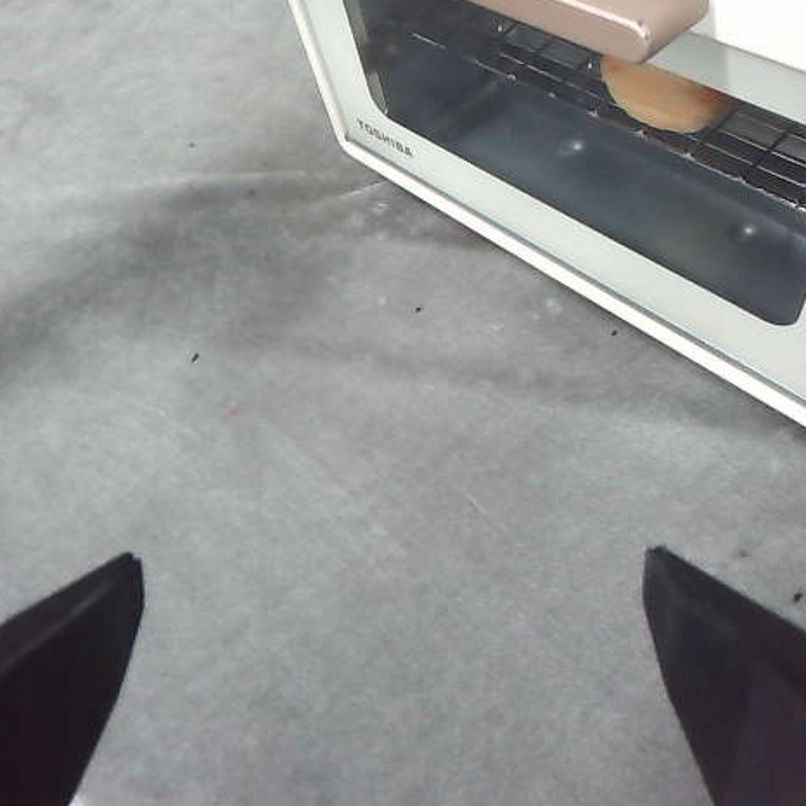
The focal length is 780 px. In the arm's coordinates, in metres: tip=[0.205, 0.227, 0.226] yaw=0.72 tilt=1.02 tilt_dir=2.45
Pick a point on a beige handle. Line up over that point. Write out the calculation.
Beige handle: pixel (587, 2)
Going straight down, the gripper lands at: (528, 794)
Offset right in the picture ≈ 0.050 m
Offset up in the picture ≈ 0.149 m
Picture right, in the arm's axes = (cos(yaw), sin(yaw)) = (cos(0.72), sin(0.72)) = (0.752, 0.659)
Picture up, in the arm's axes = (-sin(yaw), cos(yaw)) = (-0.659, 0.752)
Move = offset right × picture right + offset up × picture up = 0.050 × (0.752, 0.659) + 0.149 × (-0.659, 0.752) = (-0.061, 0.145) m
New position = tip + move = (0.205, 0.227) + (-0.061, 0.145) = (0.144, 0.372) m
Distance to move = √((-0.061)² + 0.145²) = 0.157 m
Lined up already (within 0.02 m)? 0.157 ≥ 0.02, so no
